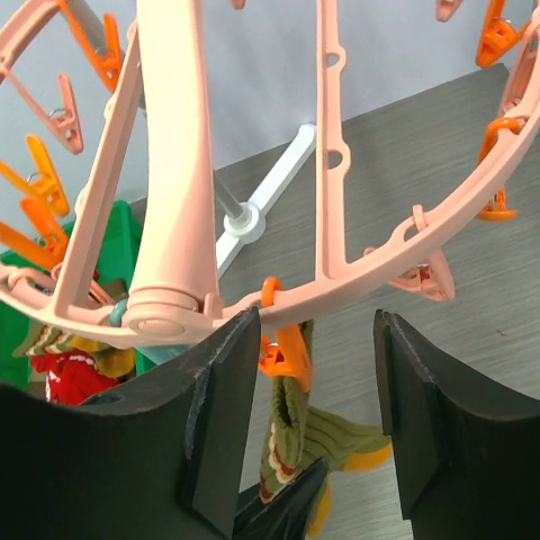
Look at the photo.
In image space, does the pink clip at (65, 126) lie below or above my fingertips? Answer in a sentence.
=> The pink clip at (65, 126) appears above the fingertips in the photo.
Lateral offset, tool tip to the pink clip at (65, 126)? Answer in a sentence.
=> I'd say 18.6 centimetres left.
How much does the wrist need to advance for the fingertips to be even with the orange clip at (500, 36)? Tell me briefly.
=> The orange clip at (500, 36): 16.5 centimetres.
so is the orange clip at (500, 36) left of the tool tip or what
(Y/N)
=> N
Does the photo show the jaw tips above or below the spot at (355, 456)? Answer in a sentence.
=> In the photo, the jaw tips are above the spot at (355, 456).
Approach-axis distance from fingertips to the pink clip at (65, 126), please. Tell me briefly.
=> Something like 19.9 centimetres.
